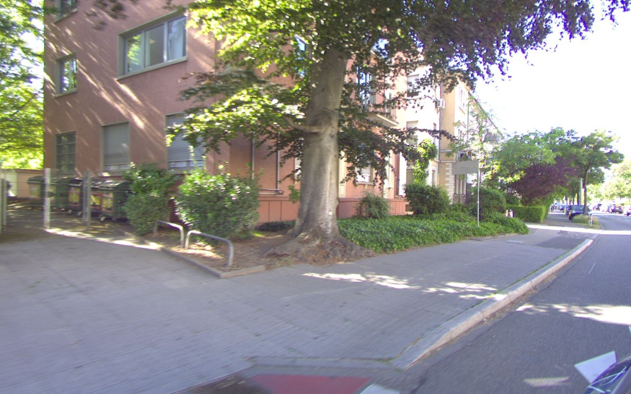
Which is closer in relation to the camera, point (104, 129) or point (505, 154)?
point (104, 129)

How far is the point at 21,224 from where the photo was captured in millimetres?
10963

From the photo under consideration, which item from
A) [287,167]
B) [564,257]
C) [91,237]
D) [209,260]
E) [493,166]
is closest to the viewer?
[209,260]

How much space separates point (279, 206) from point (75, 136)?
1004 cm

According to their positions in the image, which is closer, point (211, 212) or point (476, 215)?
point (211, 212)

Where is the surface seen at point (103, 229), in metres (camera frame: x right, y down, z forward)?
(-6.40, 0.95, 11.01)

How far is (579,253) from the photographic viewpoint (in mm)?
11766

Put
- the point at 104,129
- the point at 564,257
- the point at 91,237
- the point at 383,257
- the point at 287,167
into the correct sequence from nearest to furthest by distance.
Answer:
the point at 383,257, the point at 91,237, the point at 564,257, the point at 287,167, the point at 104,129

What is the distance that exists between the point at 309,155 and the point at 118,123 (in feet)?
31.1

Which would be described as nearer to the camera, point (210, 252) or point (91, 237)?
point (210, 252)

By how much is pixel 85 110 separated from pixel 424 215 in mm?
15189

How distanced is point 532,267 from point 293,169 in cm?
650

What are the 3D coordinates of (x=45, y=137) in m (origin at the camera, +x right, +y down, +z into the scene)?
(-12.88, -2.73, 17.37)

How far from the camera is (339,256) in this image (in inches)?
331

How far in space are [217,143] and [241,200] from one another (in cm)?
404

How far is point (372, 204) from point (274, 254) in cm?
735

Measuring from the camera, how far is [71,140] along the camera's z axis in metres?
16.2

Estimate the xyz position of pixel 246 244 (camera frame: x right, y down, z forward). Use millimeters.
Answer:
(-1578, 1050, 8496)

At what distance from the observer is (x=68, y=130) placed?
1623 cm

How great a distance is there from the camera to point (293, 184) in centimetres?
906

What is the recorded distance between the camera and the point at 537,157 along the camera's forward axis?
28.6 meters

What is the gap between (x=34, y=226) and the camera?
10.6 m

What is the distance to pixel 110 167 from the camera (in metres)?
14.8
